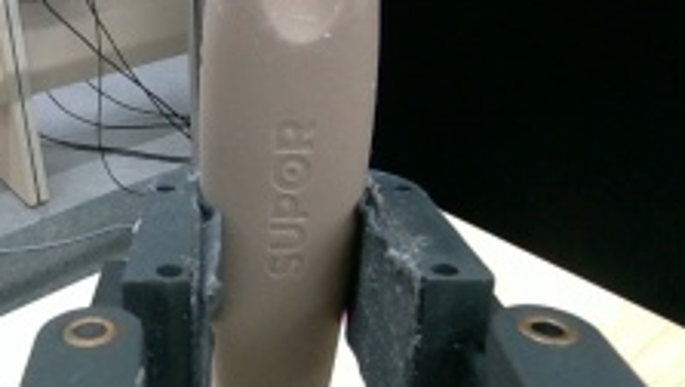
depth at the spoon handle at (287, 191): 0.092 m
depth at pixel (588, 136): 1.160 m
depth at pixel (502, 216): 1.315 m
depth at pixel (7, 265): 1.607 m
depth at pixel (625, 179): 1.151 m
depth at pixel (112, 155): 2.160 m
